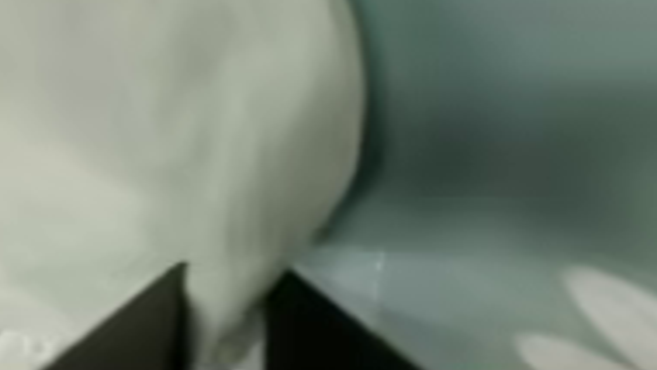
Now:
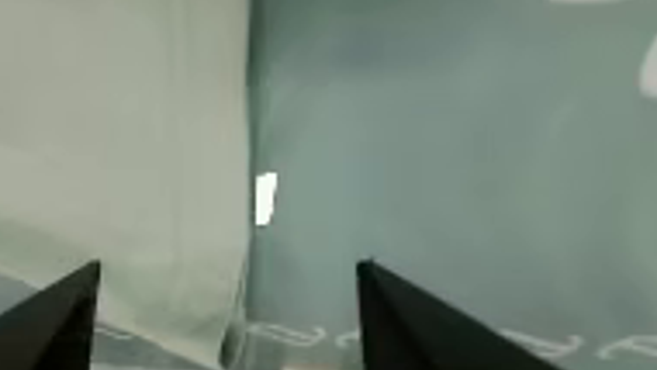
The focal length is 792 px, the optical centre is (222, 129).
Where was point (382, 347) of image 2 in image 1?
on the gripper
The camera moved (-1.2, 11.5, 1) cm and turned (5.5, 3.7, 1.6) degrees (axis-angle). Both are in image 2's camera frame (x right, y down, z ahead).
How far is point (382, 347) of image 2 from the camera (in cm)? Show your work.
Match in image 1: it moves with the camera, so can't triangulate
Depth ≈ 17.7 cm
